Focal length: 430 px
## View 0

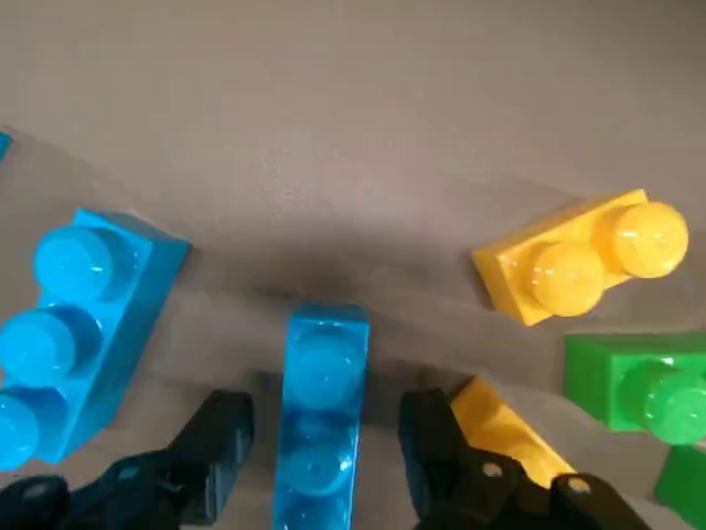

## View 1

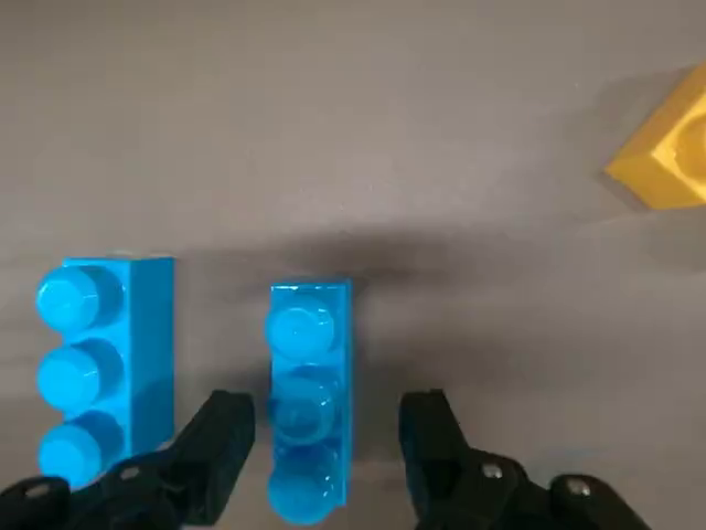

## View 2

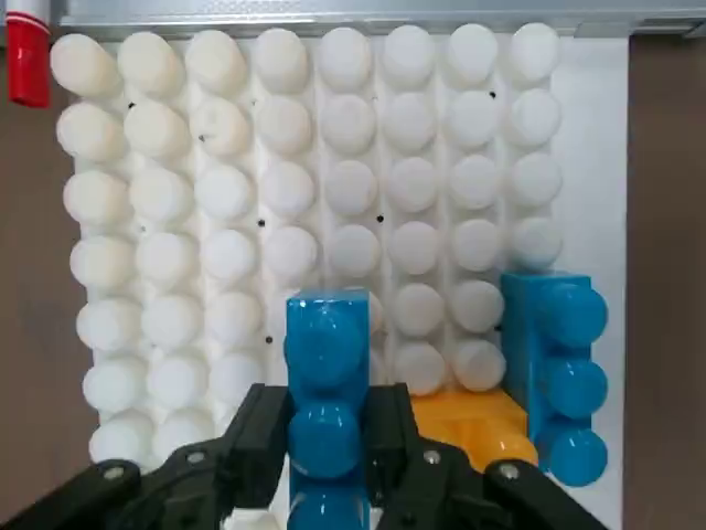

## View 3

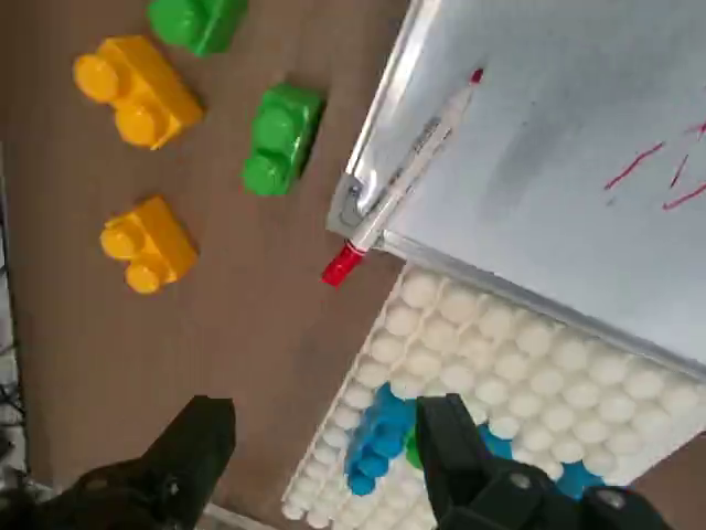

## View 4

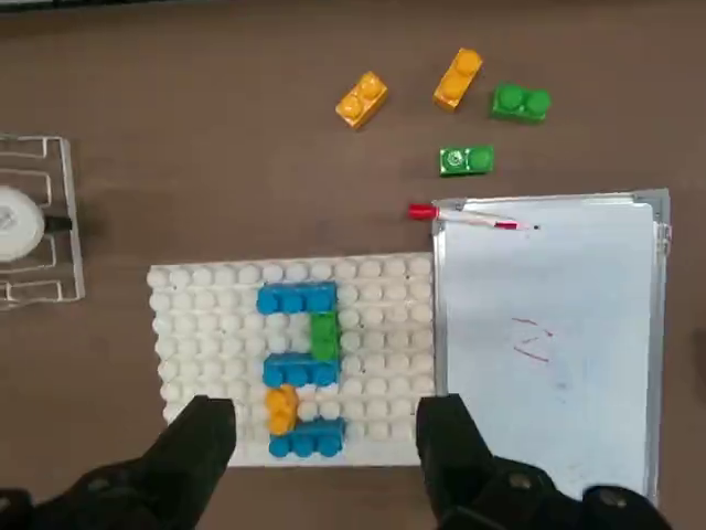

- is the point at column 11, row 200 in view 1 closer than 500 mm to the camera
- yes
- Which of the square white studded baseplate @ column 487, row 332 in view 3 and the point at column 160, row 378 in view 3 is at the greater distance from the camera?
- the point at column 160, row 378 in view 3
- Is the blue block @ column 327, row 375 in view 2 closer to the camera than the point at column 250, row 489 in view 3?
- yes
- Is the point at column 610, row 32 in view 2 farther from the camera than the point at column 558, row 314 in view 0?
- yes
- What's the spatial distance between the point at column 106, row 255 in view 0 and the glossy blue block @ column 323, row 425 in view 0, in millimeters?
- 93 mm
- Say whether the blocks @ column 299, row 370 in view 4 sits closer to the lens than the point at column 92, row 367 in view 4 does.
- yes
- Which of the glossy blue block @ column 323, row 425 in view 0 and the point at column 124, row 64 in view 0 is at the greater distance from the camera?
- the point at column 124, row 64 in view 0
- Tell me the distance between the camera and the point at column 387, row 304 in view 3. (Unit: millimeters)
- 340 mm
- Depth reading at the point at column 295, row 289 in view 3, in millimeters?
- 374 mm
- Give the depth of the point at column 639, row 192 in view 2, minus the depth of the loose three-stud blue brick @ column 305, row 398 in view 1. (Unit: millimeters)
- 85 mm
